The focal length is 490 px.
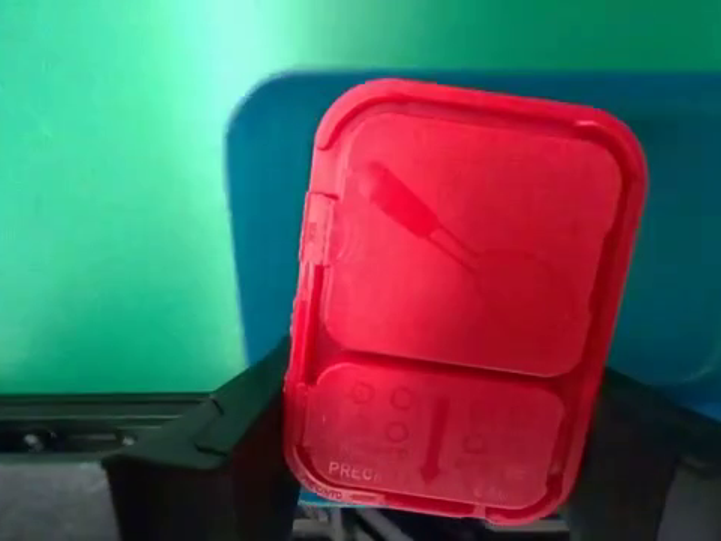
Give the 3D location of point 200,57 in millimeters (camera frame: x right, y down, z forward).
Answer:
(-58, -77, 177)

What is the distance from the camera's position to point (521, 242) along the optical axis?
70 mm

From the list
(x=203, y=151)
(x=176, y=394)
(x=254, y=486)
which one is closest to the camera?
(x=254, y=486)

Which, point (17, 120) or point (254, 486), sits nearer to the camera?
point (254, 486)

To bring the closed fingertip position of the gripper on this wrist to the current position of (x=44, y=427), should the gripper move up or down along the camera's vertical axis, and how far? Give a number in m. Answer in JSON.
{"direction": "down", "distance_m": 0.052}

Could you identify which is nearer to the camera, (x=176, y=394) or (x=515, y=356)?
(x=515, y=356)

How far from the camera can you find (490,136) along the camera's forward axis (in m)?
0.069

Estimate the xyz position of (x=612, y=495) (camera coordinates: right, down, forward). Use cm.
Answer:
(3.7, 3.3, 7.0)

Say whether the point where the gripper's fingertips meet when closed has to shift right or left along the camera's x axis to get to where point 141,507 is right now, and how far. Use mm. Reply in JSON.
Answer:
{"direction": "left", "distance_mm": 31}

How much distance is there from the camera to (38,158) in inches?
7.63

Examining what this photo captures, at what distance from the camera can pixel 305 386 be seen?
76mm

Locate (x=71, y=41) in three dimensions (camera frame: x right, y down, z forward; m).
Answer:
(-0.107, -0.084, 0.180)

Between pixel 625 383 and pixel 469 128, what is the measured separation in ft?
0.158

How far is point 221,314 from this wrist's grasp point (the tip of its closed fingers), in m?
0.122

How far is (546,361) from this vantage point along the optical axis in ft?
0.235

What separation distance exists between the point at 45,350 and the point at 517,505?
223 millimetres

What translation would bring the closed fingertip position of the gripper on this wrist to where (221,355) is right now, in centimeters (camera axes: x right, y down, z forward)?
(-7.3, 1.7, 10.5)

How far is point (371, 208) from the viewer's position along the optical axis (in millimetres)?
71

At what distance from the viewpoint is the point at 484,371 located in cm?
7.3

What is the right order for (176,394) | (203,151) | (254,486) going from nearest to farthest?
(254,486), (203,151), (176,394)

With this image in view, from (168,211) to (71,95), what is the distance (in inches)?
2.14

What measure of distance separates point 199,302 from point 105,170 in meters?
0.064

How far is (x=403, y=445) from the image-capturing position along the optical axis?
75 mm

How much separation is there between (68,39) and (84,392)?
0.150 metres

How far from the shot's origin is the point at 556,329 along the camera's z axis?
0.234ft

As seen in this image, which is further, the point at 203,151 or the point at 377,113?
the point at 203,151

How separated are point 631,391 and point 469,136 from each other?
0.046 metres
